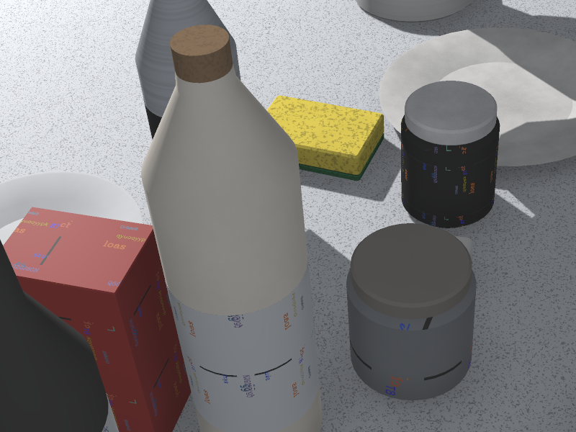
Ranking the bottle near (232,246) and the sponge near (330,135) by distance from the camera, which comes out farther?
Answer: sponge
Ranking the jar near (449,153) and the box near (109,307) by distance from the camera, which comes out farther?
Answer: jar
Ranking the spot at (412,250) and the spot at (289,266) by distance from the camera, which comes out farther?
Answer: spot at (412,250)
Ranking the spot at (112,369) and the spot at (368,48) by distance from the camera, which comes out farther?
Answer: spot at (368,48)
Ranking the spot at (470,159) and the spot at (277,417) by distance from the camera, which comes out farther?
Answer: spot at (470,159)
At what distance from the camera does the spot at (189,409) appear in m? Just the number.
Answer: 0.701
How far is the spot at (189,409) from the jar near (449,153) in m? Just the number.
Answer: 0.283
